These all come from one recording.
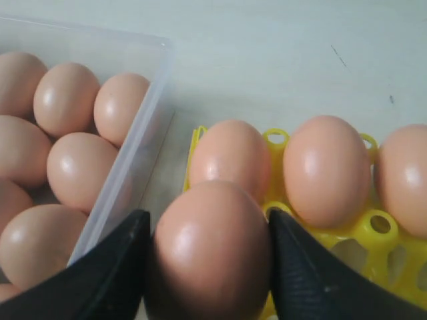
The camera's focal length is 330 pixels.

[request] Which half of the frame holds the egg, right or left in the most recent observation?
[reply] right
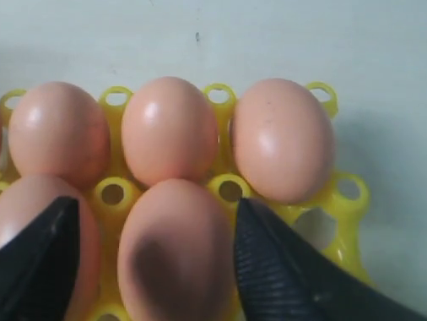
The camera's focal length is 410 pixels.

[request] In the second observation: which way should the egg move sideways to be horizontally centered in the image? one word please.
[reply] left
